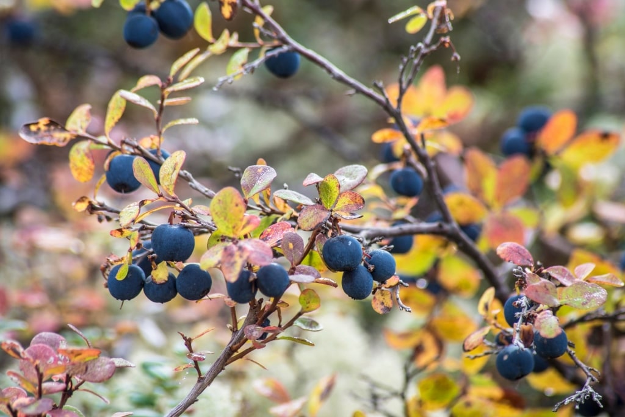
### the leaf located at (590,148) how wide
(Unit: m) Number only.
0.01

### Which one is farther, camera-wise: the blueberry located at (173,242) or the leaf located at (590,148)?
leaf

### which one is more distant the green leaf located at (228,211) or the orange leaf located at (556,131)
orange leaf

### is the orange leaf located at (556,131) thinner than 0.019 metres across
Reply YES or NO.
YES.

### Say how far the leaf located at (590,148) is from the orange leaf located at (556,131). (Unit: m) Number only.
0.01

